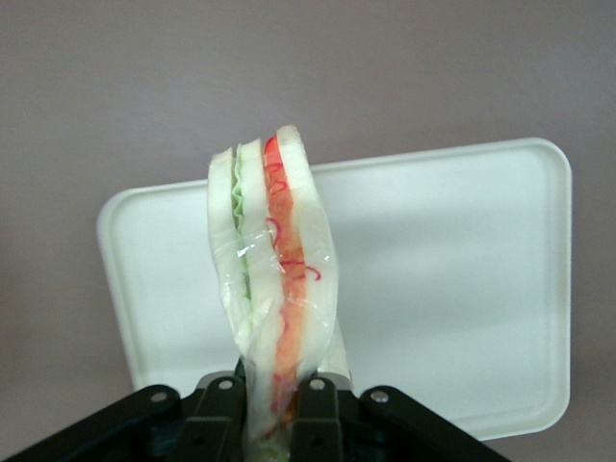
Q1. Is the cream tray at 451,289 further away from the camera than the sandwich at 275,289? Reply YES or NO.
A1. YES

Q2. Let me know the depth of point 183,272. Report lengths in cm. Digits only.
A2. 30.7

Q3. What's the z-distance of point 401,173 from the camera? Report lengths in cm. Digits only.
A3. 30.5

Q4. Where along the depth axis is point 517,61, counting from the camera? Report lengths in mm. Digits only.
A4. 297

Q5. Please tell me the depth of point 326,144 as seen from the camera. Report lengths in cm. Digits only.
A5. 29.9

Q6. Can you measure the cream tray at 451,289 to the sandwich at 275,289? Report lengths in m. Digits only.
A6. 0.231

